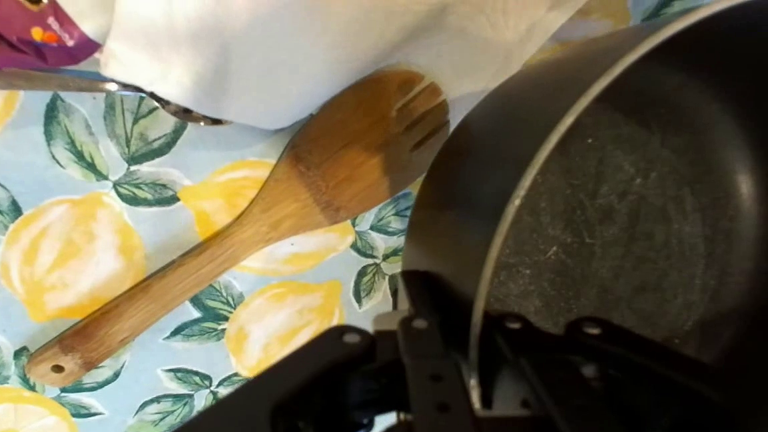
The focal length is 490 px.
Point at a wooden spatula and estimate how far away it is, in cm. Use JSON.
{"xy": [235, 234], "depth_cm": 25.6}
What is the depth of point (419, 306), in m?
0.14
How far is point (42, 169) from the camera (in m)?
0.23
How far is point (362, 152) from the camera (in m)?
0.24
